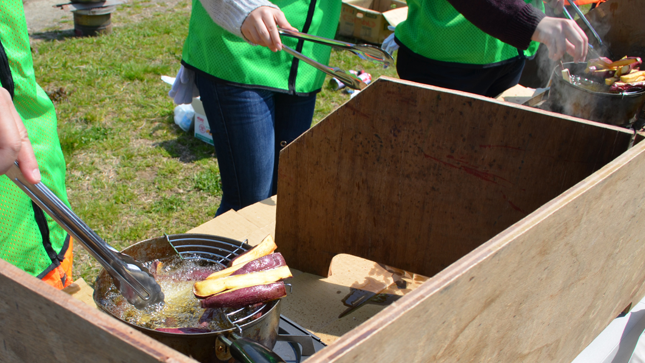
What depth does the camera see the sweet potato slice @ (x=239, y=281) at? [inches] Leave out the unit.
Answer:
33.7
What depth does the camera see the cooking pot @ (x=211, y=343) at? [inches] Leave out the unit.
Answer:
31.0
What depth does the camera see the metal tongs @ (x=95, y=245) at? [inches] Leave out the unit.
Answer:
32.0
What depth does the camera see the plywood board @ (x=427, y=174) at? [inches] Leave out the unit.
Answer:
44.7
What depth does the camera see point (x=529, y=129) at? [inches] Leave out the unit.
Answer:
41.2
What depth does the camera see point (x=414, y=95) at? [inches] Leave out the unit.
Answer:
43.1
